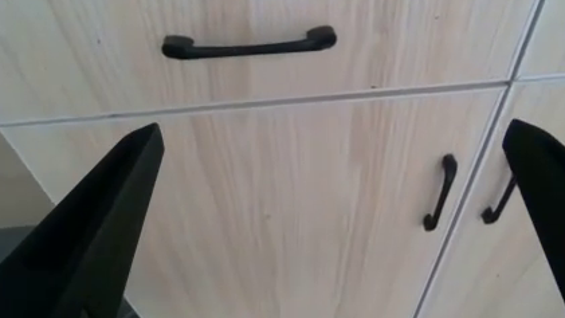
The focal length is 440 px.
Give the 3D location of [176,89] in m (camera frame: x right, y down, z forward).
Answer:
(-0.084, -0.056, 0.354)

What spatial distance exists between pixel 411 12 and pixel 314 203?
0.243 m

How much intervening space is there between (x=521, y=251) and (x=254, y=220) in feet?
1.467

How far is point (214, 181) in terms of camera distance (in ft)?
1.474

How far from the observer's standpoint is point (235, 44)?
1.078ft

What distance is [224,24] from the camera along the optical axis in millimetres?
316

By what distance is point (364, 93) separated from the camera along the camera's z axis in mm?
379

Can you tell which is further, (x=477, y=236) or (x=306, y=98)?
(x=477, y=236)

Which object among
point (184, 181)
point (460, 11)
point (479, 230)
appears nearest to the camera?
point (460, 11)

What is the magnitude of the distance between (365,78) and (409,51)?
0.042 metres

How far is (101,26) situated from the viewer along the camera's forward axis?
1.007 feet

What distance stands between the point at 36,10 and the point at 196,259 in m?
0.361

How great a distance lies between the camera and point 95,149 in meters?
0.398

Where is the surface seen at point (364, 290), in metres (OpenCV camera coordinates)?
(0.131, 0.210, 0.695)

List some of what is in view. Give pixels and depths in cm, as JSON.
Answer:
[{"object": "drawer handle", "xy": [248, 44], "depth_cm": 31.4}]

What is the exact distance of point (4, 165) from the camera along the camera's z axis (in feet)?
3.641

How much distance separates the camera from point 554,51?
1.244 feet

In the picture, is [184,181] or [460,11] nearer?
[460,11]
